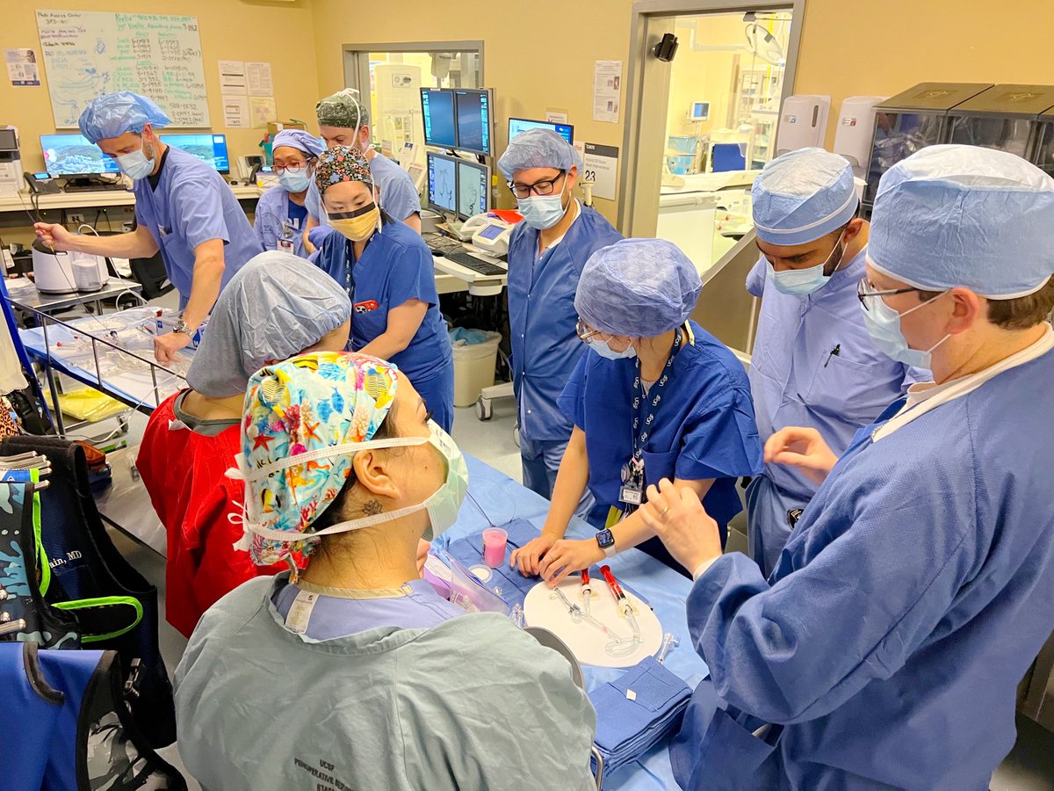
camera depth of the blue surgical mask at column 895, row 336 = 1.45 metres
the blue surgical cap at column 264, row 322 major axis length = 0.36 metres
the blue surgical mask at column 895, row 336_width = 0.14 metres
